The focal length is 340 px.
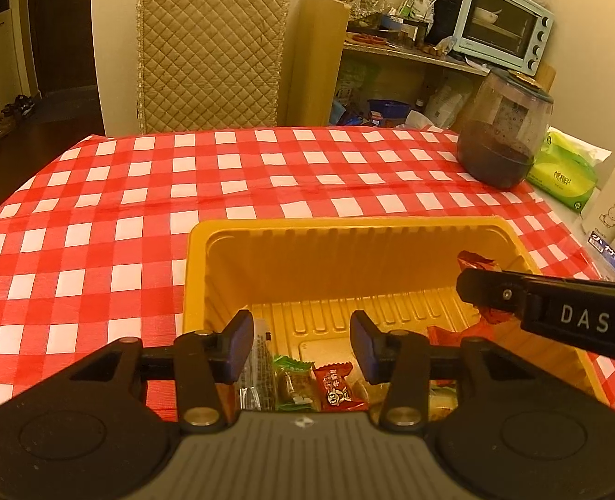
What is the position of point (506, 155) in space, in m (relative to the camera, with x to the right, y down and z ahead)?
(0.277, -0.128, 0.407)

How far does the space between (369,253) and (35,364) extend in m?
0.278

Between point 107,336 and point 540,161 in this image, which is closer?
point 107,336

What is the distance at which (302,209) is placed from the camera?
34.6 cm

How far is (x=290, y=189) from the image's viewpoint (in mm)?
369

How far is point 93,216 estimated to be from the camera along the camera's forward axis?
300 mm

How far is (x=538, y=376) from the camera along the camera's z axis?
0.219ft

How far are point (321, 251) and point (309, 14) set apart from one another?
3.243 feet

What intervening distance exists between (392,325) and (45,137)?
2.442m

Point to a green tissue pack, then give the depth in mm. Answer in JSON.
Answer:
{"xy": [564, 175], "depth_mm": 460}

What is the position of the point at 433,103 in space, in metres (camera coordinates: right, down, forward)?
(0.501, -0.570, 1.205)

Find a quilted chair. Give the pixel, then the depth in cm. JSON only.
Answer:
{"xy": [211, 52], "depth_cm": 83.0}

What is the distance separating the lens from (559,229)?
0.401 m

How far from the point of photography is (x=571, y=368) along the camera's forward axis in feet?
0.630

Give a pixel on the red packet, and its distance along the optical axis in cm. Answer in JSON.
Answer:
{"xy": [474, 260], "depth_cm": 18.5}

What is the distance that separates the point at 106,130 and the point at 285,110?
70.9 cm

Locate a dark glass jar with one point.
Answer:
(504, 136)

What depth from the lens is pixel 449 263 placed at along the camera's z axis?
28.9 centimetres

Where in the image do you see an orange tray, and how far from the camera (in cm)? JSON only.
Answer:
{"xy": [358, 230], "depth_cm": 25.0}

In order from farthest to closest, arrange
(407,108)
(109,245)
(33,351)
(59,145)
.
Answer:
(59,145)
(407,108)
(109,245)
(33,351)

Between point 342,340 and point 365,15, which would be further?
point 365,15

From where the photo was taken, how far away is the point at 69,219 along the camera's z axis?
292mm
